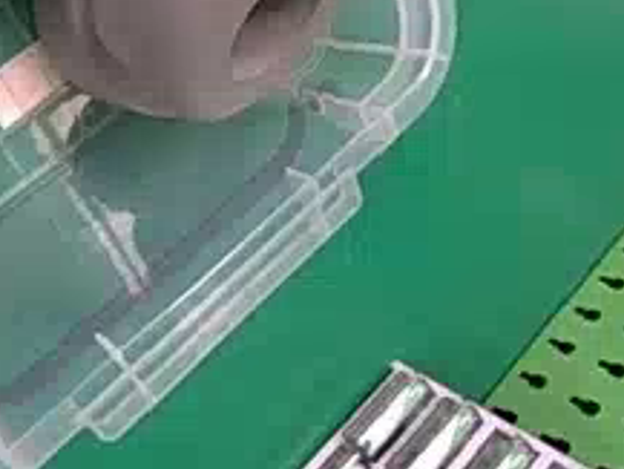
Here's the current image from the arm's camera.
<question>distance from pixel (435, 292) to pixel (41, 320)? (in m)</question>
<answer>0.391 meters</answer>
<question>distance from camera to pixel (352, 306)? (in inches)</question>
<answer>19.4 inches</answer>
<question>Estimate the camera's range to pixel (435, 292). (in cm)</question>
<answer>56.0 centimeters</answer>
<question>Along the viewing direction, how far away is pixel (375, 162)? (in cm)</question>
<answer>46.7 centimeters</answer>
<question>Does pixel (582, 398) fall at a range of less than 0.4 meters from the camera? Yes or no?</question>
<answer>no</answer>
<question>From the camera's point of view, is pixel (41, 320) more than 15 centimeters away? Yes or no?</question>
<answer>yes</answer>
